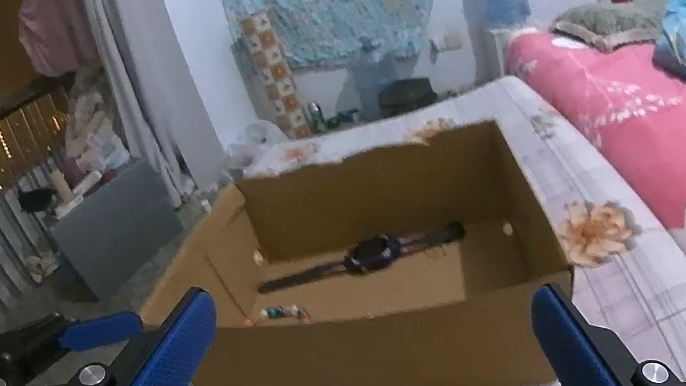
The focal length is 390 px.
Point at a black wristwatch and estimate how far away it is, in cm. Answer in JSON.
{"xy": [373, 254], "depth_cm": 39.3}
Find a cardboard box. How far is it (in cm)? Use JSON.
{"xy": [441, 324], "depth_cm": 18.9}
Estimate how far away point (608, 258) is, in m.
0.29
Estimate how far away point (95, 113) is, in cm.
163.7
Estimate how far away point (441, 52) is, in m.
2.09
